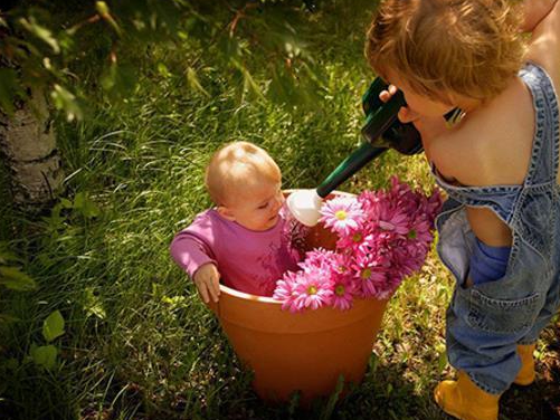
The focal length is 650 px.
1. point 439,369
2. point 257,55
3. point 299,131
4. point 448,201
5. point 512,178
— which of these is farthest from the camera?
point 299,131

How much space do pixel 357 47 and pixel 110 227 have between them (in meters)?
1.04

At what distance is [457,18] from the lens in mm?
1300

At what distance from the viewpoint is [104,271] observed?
2128mm

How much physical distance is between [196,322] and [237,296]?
0.51 metres

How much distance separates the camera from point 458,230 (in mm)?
1647

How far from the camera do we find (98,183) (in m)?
2.35

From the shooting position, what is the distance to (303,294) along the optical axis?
62.9 inches

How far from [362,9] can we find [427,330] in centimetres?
115

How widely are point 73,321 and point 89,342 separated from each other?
100 mm

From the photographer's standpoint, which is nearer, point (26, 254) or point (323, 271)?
point (323, 271)

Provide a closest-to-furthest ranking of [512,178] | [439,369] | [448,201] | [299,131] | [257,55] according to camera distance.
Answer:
[257,55]
[512,178]
[448,201]
[439,369]
[299,131]

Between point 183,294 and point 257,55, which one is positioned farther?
point 183,294

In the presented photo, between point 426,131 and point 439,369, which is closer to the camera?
point 426,131

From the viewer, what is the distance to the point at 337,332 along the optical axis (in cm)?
173

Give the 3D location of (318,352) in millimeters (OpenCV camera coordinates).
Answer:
(103, 386, 1769)

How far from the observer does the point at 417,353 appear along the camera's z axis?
2155 mm

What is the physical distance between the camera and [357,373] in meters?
1.96

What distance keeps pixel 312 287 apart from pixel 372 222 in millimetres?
238

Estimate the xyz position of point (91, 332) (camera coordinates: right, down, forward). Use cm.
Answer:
(-60, 39, 208)

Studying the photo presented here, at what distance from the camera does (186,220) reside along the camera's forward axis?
223 centimetres

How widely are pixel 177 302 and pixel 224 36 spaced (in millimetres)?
1226

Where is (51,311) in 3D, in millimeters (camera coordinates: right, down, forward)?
(-705, 313, 2022)
